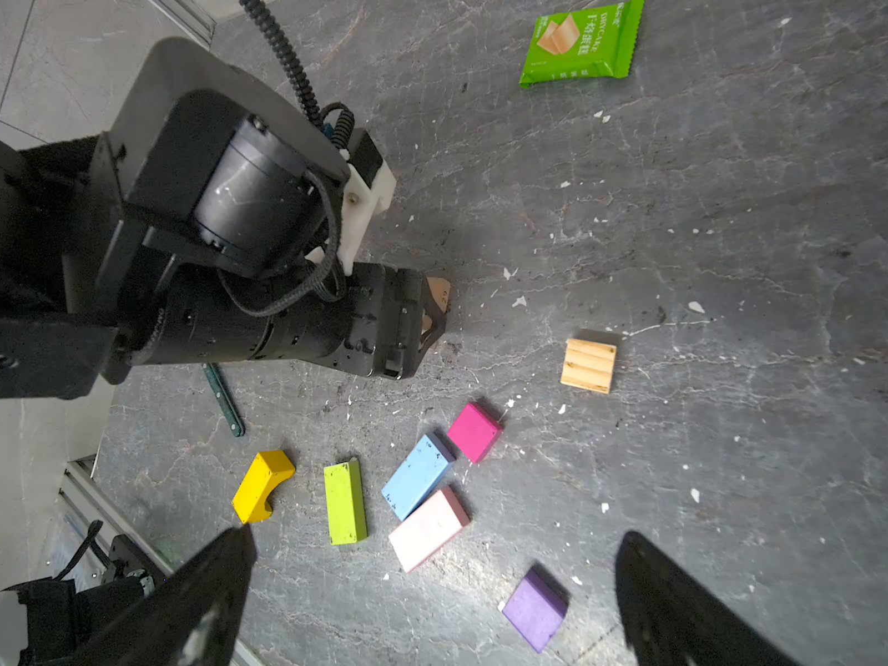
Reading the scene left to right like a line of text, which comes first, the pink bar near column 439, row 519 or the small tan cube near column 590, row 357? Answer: the pink bar
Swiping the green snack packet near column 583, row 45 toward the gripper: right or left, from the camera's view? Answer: left
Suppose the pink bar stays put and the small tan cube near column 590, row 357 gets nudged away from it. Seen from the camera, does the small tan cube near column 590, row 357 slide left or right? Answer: right
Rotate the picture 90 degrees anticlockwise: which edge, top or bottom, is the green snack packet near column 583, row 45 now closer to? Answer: top
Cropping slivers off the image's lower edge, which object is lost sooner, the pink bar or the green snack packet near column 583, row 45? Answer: the pink bar
